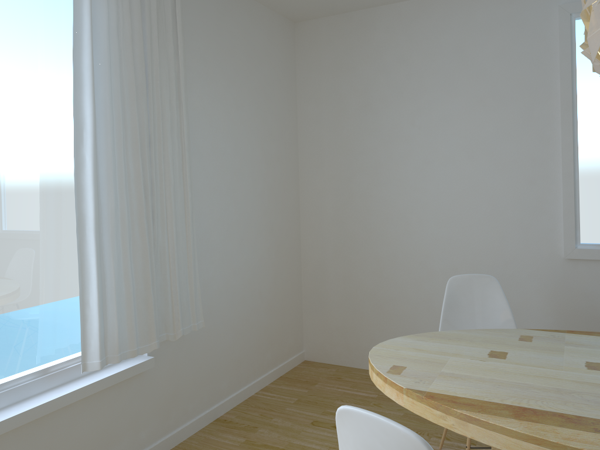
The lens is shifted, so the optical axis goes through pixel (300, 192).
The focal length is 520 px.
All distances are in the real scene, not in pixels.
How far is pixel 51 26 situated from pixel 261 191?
5.72 feet

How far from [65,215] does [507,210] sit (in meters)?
2.66

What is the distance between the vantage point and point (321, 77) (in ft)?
13.3

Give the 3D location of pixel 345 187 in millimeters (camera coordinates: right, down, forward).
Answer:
(347, -34, 3967)

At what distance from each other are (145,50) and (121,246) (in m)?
0.99

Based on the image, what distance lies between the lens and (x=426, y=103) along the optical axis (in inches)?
144

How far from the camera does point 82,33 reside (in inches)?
90.5

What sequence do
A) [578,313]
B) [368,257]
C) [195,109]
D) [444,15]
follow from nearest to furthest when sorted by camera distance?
1. [195,109]
2. [578,313]
3. [444,15]
4. [368,257]

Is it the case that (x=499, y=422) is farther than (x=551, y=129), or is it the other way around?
(x=551, y=129)

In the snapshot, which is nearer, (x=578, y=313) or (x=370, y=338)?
(x=578, y=313)

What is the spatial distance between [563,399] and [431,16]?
2.78 meters

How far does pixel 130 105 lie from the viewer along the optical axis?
2481 millimetres

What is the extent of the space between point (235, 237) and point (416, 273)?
1.34 metres

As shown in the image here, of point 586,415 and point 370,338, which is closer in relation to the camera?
point 586,415

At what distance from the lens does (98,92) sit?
2365 millimetres

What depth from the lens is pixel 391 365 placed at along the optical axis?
1.89 meters

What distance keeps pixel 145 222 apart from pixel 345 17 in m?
2.33

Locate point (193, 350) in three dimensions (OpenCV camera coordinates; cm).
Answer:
(-61, 91, 297)

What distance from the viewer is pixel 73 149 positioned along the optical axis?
2.40 m

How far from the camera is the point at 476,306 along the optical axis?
2730mm

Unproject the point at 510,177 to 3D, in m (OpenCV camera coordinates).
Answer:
(1.38, -0.10, 3.41)

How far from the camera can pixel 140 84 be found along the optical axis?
2534 mm

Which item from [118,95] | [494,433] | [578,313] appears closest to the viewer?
[494,433]
